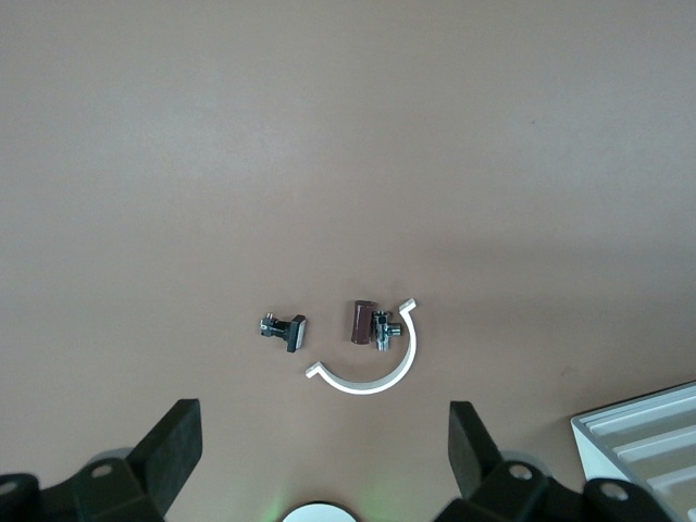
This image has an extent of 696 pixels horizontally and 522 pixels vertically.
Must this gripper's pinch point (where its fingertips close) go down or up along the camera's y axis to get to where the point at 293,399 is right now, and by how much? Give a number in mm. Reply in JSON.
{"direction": "down", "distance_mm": 152}

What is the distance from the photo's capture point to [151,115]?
596 millimetres

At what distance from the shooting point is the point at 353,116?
0.59 m

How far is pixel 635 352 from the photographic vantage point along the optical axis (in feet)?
2.14

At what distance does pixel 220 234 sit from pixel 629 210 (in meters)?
0.60

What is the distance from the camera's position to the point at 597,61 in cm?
57.6

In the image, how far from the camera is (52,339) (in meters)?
0.66

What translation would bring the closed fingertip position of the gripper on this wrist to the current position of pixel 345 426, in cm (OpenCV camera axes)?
(0.0, 19.9, 51.7)

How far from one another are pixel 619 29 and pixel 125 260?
77.5 centimetres

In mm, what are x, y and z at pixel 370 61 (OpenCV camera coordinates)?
(26, -282, 579)

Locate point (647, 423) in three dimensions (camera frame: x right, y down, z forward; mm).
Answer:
(460, 246, 649)

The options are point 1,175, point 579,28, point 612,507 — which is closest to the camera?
point 612,507

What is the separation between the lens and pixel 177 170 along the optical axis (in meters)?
0.61

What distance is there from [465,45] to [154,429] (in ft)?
2.00

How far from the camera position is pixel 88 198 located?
61.8cm

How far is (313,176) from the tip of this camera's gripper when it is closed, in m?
0.49

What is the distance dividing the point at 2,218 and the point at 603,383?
956mm

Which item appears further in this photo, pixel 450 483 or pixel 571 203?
pixel 450 483

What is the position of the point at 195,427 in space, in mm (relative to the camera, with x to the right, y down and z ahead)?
(-55, 57, 147)

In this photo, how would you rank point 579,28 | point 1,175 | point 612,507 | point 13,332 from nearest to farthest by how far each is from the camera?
1. point 612,507
2. point 579,28
3. point 1,175
4. point 13,332

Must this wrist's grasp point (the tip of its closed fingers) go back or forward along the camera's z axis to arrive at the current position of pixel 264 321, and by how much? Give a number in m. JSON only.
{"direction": "forward", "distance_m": 0.471}

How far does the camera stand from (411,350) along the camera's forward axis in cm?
63.6

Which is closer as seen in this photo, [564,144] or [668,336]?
[564,144]

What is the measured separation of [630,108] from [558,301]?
0.957ft

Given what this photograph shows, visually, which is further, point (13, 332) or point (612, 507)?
point (13, 332)

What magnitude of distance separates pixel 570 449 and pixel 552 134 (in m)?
0.50

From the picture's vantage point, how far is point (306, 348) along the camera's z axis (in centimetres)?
65.7
